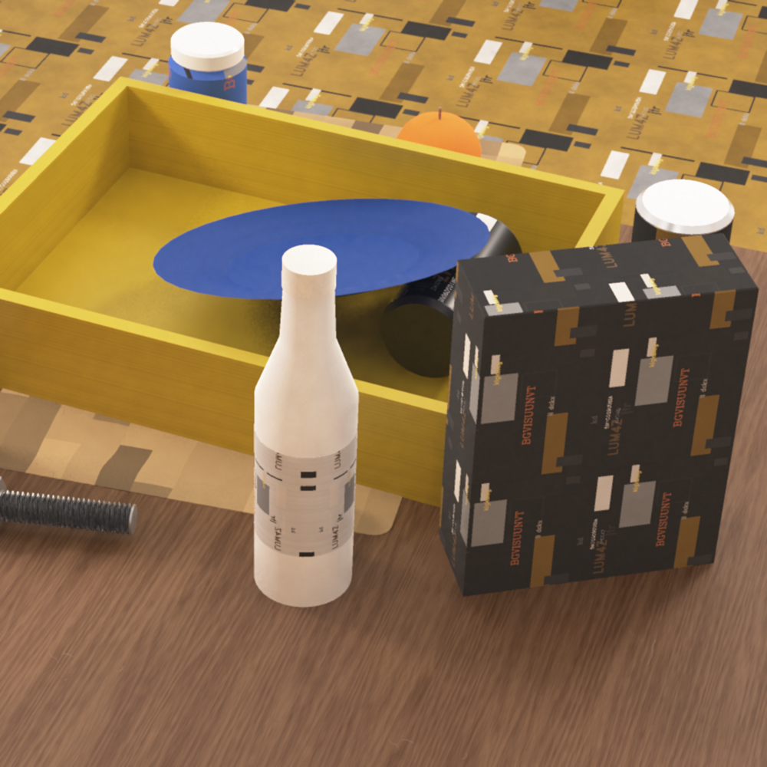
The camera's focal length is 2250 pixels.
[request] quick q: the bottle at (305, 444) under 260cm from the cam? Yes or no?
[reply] yes
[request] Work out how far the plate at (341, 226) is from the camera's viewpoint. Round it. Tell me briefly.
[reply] From the lens, the plate at (341, 226) is about 162cm away.
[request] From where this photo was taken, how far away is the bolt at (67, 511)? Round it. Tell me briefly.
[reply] From the viewpoint of this photo, the bolt at (67, 511) is 139cm away.
